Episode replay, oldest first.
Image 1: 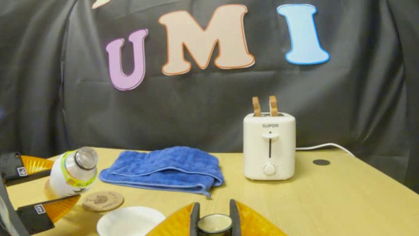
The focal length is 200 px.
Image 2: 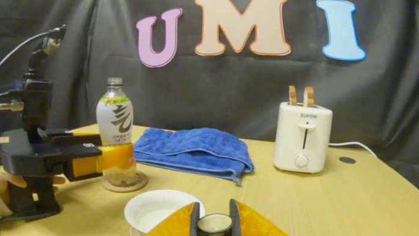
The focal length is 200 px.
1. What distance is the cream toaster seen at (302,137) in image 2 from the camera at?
approximately 15.3 in
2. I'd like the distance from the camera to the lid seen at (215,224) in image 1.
approximately 4.3 in
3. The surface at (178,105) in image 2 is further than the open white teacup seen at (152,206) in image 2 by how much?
approximately 25.6 in
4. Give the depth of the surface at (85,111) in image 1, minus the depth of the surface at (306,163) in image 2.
21.9 in
